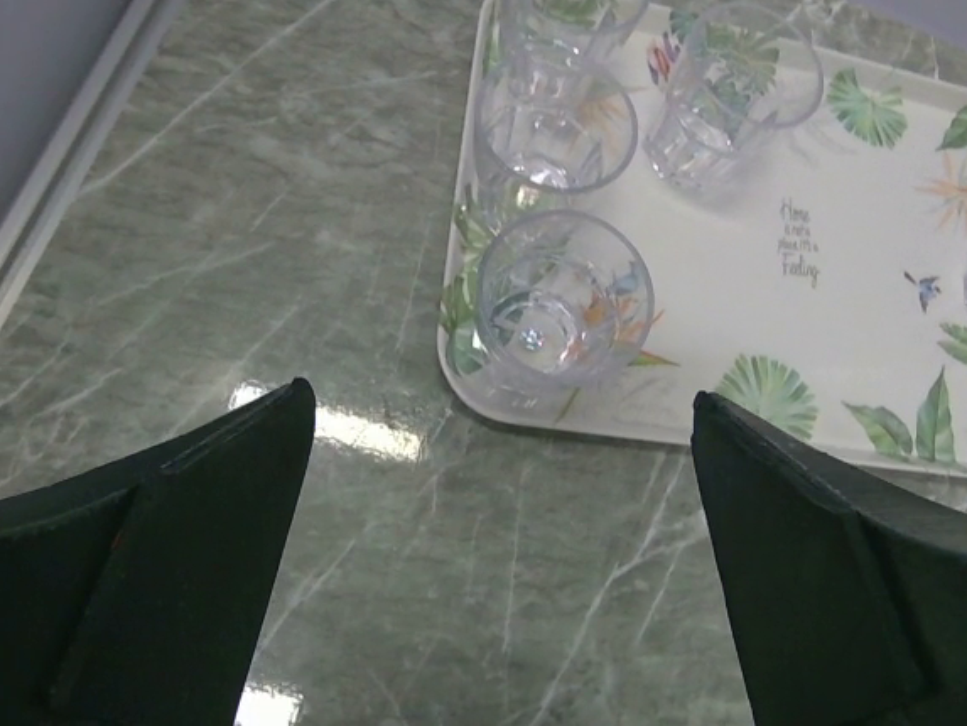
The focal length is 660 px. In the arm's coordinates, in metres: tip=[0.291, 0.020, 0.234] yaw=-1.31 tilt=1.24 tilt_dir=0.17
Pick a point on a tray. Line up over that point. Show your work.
Tray: pixel (812, 304)
Going straight down, the gripper lands at: (416, 493)
Offset right in the picture ≈ 0.251 m
Offset up in the picture ≈ 0.129 m
Picture right, in the arm's axes = (cos(yaw), sin(yaw)) = (cos(-1.31), sin(-1.31)) = (0.258, -0.966)
Picture up, in the arm's axes = (-sin(yaw), cos(yaw)) = (0.966, 0.258)
Move = offset right × picture right + offset up × picture up = 0.251 × (0.258, -0.966) + 0.129 × (0.966, 0.258) = (0.189, -0.209) m
Goal = tip + move = (0.291, 0.020) + (0.189, -0.209) = (0.480, -0.189) m
Length of the move = √(0.189² + (-0.209)²) = 0.282 m
Already lined up (within 0.02 m)? 0.282 ≥ 0.02, so no
